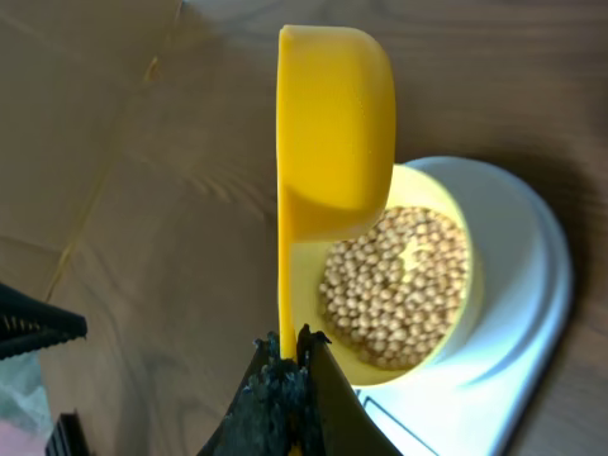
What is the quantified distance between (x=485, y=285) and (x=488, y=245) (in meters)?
0.021

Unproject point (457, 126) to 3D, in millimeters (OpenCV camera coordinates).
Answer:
(112, -74, 305)

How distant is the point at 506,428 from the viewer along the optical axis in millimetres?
209

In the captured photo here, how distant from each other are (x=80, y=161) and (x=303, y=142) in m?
0.860

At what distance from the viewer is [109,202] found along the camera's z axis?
0.770m

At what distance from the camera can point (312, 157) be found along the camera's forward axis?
4.04 inches

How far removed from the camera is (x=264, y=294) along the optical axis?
0.389 meters

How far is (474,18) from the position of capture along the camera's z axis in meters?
0.325

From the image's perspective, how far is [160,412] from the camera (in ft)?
1.456

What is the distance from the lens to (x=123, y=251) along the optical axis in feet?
2.138

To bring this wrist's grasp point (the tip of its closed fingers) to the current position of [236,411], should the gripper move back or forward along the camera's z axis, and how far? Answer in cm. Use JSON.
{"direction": "back", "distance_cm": 2.7}

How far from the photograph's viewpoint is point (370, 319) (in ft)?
0.801

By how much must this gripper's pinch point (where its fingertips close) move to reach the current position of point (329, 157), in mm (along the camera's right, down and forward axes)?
(12, -52, 8)

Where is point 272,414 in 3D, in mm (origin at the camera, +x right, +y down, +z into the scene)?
(-5, 30, 66)

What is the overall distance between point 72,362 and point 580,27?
76.1 centimetres

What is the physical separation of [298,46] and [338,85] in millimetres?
16

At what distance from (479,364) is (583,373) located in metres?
0.051

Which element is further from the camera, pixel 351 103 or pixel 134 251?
pixel 134 251

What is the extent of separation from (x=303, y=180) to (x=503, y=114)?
23.4 centimetres

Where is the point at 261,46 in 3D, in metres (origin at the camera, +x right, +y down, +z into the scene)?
(-0.058, -0.246, 0.551)

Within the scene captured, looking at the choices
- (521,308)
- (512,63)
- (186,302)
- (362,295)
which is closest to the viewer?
(521,308)

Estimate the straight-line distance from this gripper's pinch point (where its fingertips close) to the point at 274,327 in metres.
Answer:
0.278

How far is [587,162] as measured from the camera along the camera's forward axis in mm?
240

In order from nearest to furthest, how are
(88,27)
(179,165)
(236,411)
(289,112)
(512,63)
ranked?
1. (236,411)
2. (289,112)
3. (512,63)
4. (179,165)
5. (88,27)

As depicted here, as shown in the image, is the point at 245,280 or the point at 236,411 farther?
the point at 245,280

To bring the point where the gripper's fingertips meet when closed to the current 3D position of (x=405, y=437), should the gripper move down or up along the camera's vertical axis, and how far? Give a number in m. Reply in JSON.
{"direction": "down", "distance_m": 0.085}
